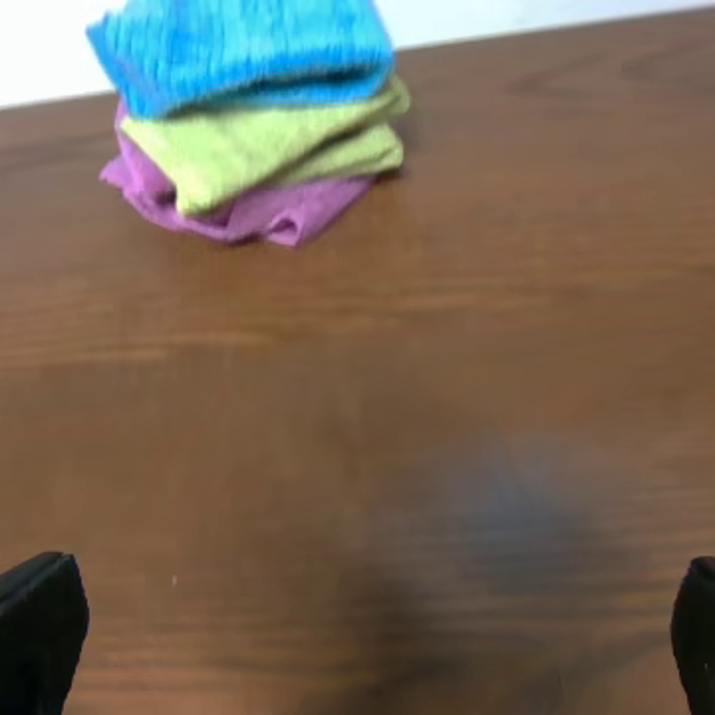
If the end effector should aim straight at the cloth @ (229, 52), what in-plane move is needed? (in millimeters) left 79 mm and up 68 mm
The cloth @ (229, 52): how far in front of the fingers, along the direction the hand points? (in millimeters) ~322 mm
